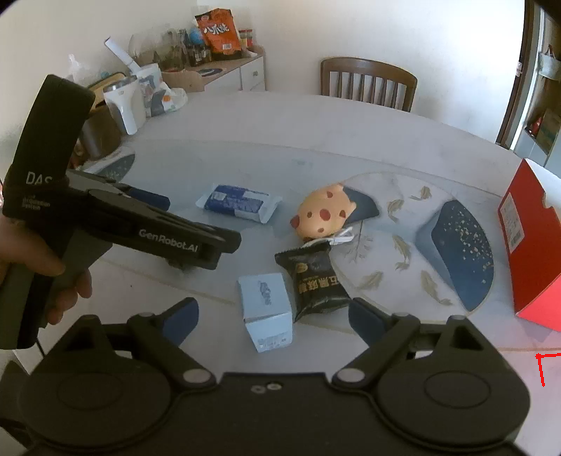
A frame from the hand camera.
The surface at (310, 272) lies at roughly 22.6 centimetres from the camera.
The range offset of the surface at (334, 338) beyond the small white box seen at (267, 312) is 6.0 centimetres.
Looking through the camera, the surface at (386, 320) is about 9.3 centimetres away.
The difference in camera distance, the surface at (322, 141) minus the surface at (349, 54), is -52.4 centimetres.
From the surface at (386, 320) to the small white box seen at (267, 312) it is 8.2 centimetres.
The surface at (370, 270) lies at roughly 26.3 centimetres from the camera.
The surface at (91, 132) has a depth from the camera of 42.3 centimetres.
